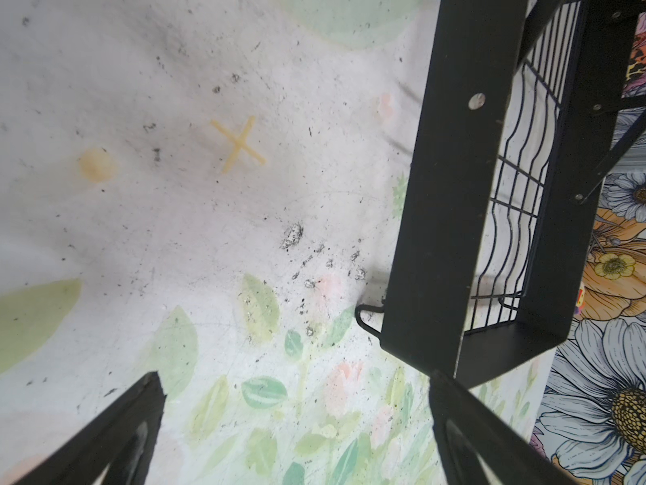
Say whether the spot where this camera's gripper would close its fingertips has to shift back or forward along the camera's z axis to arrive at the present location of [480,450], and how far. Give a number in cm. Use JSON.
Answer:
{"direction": "back", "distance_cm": 1.7}

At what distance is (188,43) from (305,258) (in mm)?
122

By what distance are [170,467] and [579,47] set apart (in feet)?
1.801

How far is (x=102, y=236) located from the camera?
0.351 feet

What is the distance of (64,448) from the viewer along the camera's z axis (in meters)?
0.058

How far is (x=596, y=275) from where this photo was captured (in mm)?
703

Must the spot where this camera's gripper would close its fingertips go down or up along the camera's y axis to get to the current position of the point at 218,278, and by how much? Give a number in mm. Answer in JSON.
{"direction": "up", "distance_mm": 30}

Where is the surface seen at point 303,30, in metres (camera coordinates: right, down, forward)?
(-0.012, -0.112, 0.149)

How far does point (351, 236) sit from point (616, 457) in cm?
78.6

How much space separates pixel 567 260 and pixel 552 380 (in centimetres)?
50.5

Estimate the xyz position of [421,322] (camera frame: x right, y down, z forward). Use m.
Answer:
(0.058, 0.044, 0.171)

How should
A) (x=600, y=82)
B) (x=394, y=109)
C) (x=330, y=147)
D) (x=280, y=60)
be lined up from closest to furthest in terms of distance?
(x=280, y=60)
(x=330, y=147)
(x=394, y=109)
(x=600, y=82)

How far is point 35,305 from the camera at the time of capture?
97mm

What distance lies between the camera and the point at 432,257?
16.9cm

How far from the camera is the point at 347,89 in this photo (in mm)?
175

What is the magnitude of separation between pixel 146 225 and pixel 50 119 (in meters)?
0.049

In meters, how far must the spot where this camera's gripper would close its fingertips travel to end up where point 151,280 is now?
0.082

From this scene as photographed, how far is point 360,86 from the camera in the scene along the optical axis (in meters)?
0.182

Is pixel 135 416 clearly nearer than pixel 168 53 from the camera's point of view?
Yes

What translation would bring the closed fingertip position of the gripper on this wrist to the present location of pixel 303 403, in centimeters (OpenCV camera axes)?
(-0.5, 5.9, 10.1)

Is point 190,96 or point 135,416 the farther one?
point 190,96

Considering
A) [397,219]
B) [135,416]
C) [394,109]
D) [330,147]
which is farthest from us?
[397,219]

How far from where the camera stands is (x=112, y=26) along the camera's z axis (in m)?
0.098

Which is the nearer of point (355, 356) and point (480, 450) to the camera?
point (480, 450)

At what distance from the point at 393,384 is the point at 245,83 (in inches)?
10.22

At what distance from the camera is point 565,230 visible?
354mm

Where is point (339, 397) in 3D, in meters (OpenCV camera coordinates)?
(0.012, 0.114, 0.220)
